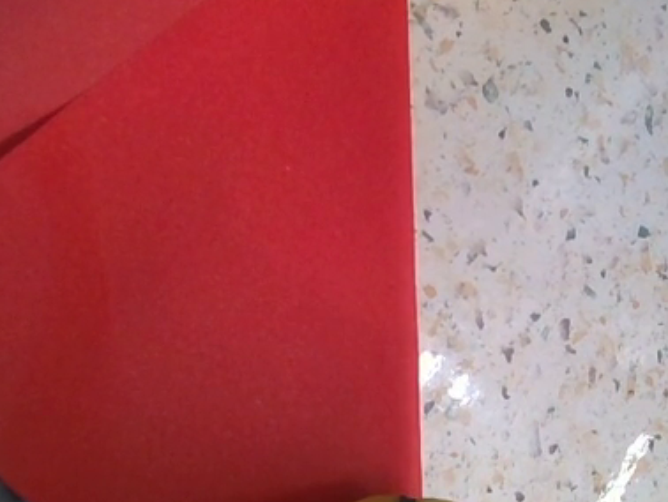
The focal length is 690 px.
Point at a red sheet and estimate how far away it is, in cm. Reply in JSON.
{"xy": [154, 319], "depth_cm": 7.7}
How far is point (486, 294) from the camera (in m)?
0.107
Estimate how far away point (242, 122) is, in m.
0.084
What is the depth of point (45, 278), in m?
0.072
